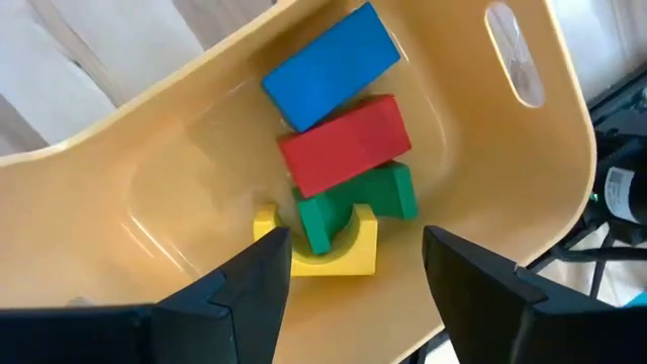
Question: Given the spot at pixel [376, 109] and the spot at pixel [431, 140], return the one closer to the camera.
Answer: the spot at pixel [376, 109]

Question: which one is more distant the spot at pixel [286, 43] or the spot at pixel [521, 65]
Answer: the spot at pixel [521, 65]

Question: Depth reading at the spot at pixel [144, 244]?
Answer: 7.0 inches

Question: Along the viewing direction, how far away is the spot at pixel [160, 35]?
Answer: 6.3 inches

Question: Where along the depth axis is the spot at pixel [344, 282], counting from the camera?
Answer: 7.0 inches

